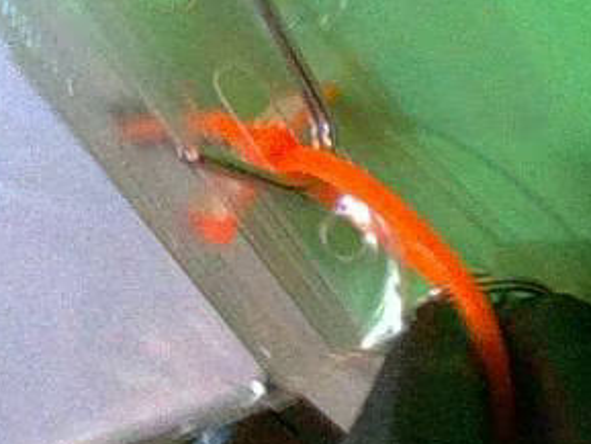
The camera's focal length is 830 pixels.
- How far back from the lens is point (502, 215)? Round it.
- 10 cm
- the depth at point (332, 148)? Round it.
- 10 cm
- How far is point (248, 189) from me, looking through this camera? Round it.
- 10 cm
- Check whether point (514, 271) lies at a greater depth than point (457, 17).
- yes
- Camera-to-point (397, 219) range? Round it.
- 9 cm
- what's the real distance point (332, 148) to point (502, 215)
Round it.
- 2 cm
